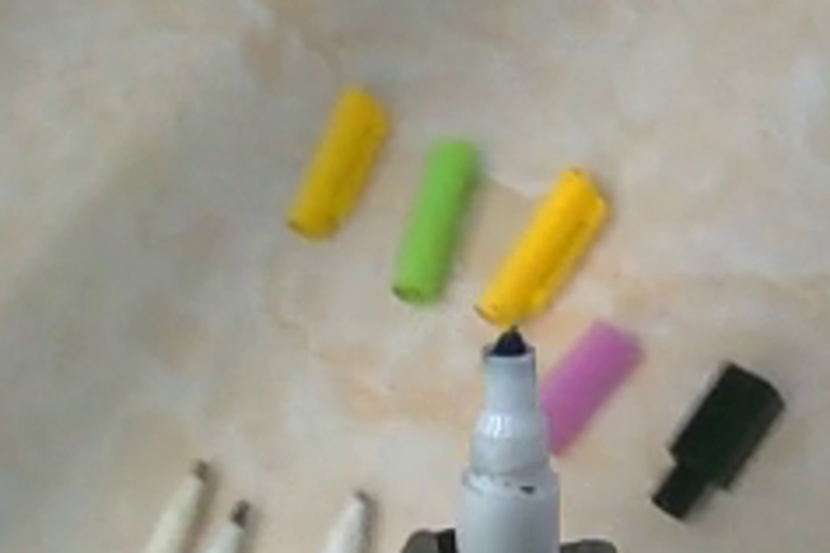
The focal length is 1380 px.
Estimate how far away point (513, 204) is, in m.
0.340
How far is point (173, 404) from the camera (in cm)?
35.3
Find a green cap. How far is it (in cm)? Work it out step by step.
Location: (453, 162)
Edge pixels: (412, 298), (461, 140)
Span in the image = √((461 − 412)² + (298 − 140)²) = 165 px
Real span ≈ 4.3 cm
Distance from the camera = focal length × real span / span in the image = 1380 × 4.3 / 165 = 36.0 cm
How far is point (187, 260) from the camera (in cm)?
37.3
